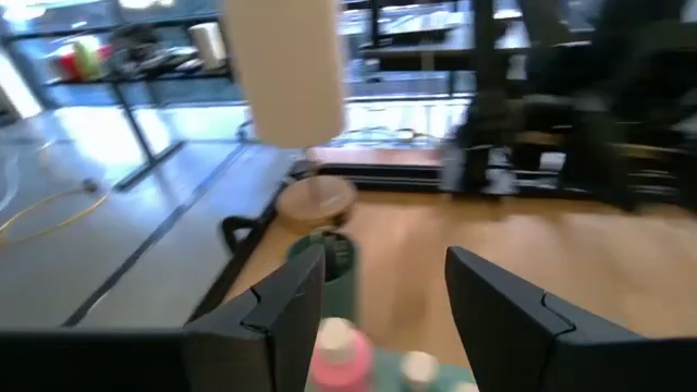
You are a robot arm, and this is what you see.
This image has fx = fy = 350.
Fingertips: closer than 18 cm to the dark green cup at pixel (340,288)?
no

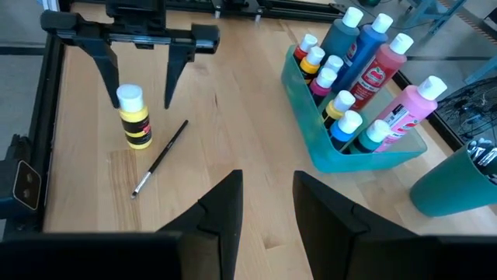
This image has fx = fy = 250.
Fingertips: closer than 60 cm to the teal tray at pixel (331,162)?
yes

